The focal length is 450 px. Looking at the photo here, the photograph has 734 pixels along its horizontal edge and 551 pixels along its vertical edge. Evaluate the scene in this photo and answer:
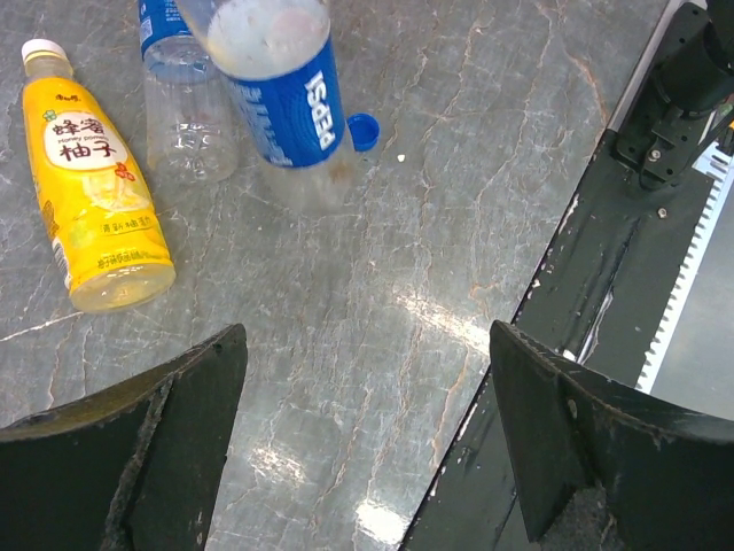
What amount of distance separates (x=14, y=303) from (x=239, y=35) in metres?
0.29

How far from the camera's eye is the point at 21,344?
0.33 m

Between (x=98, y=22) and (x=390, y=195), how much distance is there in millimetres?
299

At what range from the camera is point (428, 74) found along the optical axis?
16.30 inches

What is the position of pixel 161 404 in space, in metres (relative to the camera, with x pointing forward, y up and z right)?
(0.090, -0.026, -0.043)

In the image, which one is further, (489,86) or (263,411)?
(489,86)

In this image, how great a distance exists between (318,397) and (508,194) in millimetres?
237

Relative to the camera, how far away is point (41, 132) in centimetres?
31.1

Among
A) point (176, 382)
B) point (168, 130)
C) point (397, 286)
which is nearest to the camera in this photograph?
point (176, 382)

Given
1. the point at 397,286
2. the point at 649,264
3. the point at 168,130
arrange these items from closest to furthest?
the point at 168,130
the point at 397,286
the point at 649,264

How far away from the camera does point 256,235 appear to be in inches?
14.42

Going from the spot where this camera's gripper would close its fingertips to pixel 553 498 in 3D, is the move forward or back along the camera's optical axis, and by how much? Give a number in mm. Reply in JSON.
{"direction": "back", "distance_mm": 52}

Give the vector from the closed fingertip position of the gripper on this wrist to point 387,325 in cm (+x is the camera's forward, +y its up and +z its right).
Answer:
(21.3, -1.9, 1.3)

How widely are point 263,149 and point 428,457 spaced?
0.828 feet

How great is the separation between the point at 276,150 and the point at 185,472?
0.20m

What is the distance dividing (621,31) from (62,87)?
1.657 ft

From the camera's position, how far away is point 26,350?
0.33 meters

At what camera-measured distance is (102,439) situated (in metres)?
0.07

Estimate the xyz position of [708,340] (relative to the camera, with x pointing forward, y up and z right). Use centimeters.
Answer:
(38.6, -5.5, 29.0)

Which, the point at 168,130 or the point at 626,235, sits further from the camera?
the point at 626,235

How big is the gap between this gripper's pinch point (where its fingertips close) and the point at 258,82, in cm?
13.2

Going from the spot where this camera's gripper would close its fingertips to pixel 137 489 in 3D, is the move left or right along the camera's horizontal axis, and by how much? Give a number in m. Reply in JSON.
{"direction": "left", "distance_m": 0.041}

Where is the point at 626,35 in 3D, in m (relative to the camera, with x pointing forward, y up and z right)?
(0.448, 0.243, 0.255)

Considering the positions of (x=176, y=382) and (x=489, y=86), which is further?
(x=489, y=86)

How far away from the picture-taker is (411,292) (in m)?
0.37

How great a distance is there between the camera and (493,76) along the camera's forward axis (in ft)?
1.38

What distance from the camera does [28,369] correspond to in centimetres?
32.8
